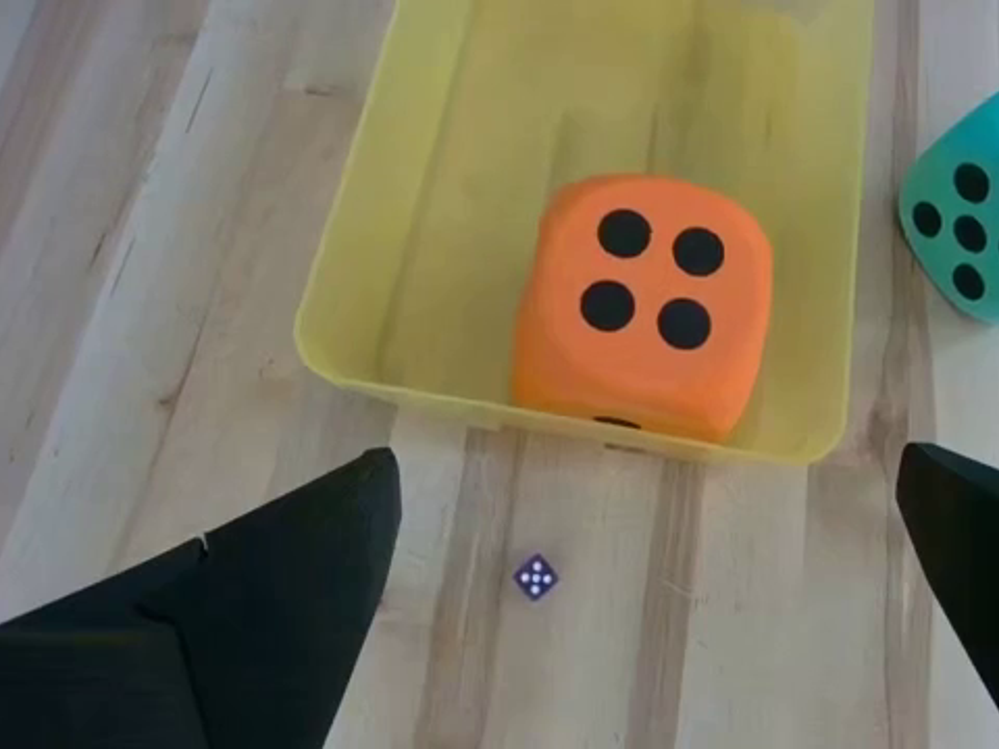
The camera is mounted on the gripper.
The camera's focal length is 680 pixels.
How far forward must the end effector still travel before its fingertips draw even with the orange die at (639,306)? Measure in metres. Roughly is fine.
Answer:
About 0.11 metres.
